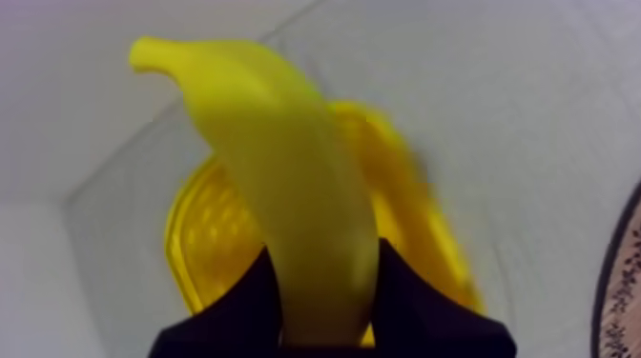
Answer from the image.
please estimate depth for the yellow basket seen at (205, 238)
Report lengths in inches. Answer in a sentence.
In this image, the depth of the yellow basket seen at (205, 238) is roughly 11.6 in.
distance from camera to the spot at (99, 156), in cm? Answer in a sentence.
The estimated depth of the spot at (99, 156) from the camera is 45.7 cm.
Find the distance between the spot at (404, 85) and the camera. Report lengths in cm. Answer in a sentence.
The camera sees the spot at (404, 85) at a depth of 32.5 cm.
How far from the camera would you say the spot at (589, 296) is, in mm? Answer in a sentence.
In this image, the depth of the spot at (589, 296) is roughly 249 mm.
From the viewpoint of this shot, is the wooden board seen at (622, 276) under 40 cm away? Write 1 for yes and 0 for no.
1
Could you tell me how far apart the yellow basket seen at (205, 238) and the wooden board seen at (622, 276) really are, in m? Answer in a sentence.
The segment joining the yellow basket seen at (205, 238) and the wooden board seen at (622, 276) has a length of 0.361 m.
